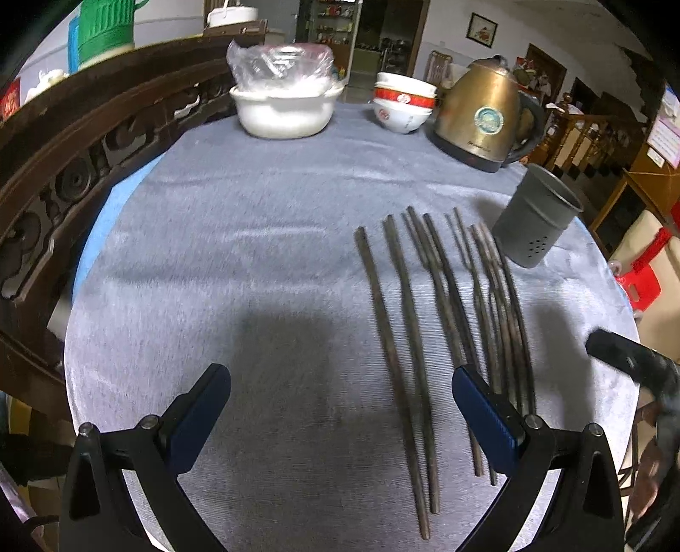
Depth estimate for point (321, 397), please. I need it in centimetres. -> 14.7
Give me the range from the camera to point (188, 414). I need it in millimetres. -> 65
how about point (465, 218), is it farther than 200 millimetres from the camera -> Yep
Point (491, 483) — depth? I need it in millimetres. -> 119
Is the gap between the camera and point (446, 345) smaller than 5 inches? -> Nope
